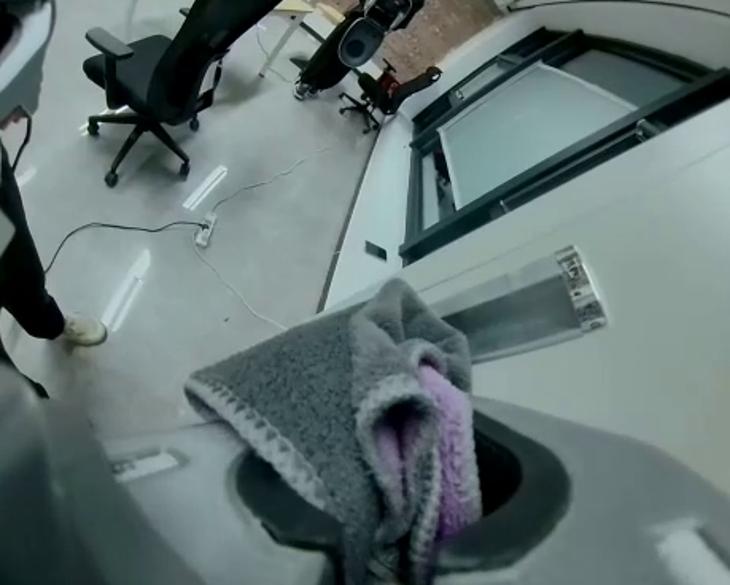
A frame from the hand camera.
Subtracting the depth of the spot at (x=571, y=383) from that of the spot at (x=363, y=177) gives 2.07 meters.
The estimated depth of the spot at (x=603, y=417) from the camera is 0.05 meters.
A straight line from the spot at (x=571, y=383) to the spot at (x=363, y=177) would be 2.36 meters long.
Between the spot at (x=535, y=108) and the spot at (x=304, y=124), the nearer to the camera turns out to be the spot at (x=535, y=108).
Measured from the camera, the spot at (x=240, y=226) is 1.27 meters away.
